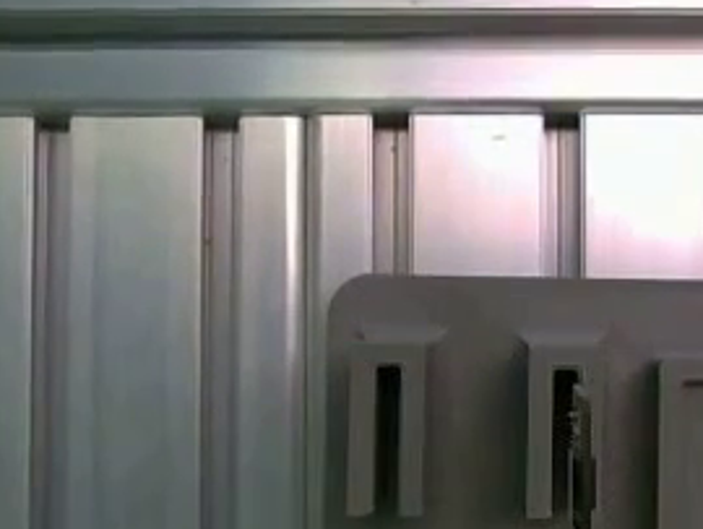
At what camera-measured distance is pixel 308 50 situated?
0.799 ft

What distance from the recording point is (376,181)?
242 mm

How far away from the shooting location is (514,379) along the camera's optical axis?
227mm

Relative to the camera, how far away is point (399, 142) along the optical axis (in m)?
0.243

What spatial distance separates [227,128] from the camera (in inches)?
9.79

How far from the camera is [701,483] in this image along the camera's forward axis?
0.212m

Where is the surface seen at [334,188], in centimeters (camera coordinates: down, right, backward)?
(-1.7, -0.3, -24.1)

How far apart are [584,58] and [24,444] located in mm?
156

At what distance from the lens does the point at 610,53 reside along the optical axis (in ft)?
0.769

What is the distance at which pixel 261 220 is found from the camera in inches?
9.58

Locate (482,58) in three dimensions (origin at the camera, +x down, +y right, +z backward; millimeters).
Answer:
(-48, 31, -238)

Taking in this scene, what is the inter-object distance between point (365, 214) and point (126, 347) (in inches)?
2.47

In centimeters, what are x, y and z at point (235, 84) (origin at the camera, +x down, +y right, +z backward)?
(-4.1, -2.6, -24.5)

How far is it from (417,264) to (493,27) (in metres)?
0.058

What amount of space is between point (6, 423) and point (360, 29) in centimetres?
12.1

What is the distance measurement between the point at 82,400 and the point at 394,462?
0.256 ft

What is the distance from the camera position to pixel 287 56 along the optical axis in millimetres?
244

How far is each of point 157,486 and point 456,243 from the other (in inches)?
3.46
